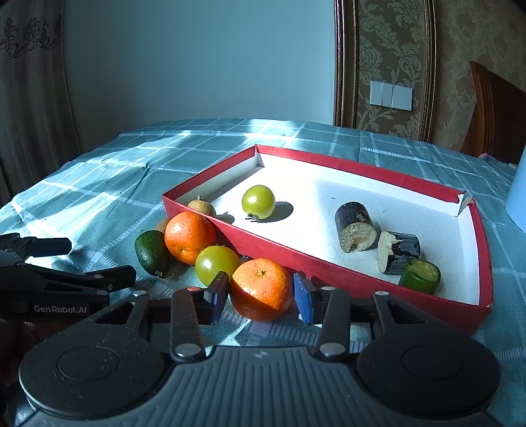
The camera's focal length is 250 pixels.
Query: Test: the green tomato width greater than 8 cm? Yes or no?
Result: No.
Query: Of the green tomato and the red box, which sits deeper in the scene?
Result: The green tomato.
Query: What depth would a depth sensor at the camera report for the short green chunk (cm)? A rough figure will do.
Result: Around 14 cm.
